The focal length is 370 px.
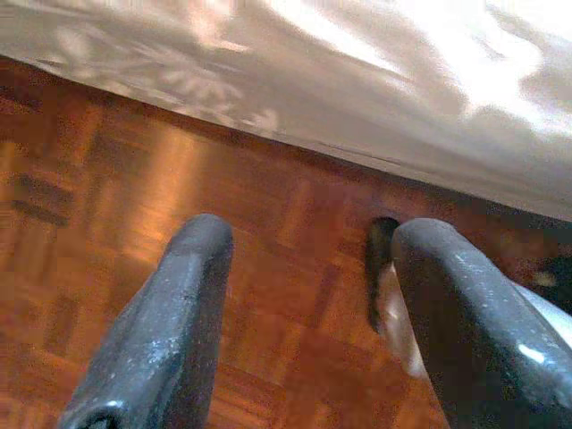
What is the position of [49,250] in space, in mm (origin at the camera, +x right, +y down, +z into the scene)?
(-470, 76, 717)

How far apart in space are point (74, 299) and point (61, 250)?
105 mm

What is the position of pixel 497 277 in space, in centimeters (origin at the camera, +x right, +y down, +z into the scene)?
(4.1, 1.2, 6.8)

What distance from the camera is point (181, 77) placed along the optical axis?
0.33 meters

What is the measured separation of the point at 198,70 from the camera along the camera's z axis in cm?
30.7

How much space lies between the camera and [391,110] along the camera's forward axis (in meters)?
0.27

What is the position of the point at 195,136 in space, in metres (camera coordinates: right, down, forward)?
(-0.162, -0.139, 0.651)

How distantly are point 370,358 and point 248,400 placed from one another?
0.829 feet

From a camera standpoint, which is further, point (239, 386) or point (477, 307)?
point (239, 386)

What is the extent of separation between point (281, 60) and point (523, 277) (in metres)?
0.62

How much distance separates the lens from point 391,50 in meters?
0.22

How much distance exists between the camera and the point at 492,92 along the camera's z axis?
22.9 centimetres

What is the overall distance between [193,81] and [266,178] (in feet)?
1.08

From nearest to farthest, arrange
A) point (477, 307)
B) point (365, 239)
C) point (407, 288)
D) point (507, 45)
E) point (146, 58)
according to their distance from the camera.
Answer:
point (477, 307) < point (407, 288) < point (507, 45) < point (146, 58) < point (365, 239)

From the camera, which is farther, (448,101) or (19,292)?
(19,292)

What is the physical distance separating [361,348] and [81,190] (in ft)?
2.00

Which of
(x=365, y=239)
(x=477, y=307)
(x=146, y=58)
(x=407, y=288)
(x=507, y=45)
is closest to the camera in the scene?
(x=477, y=307)

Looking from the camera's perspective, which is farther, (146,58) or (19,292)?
(19,292)

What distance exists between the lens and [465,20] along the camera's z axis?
203 millimetres

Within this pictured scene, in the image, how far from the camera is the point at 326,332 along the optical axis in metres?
0.68

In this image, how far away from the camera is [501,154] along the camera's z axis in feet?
0.89

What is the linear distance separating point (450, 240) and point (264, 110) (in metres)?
0.29

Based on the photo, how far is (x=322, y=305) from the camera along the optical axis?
0.67 metres
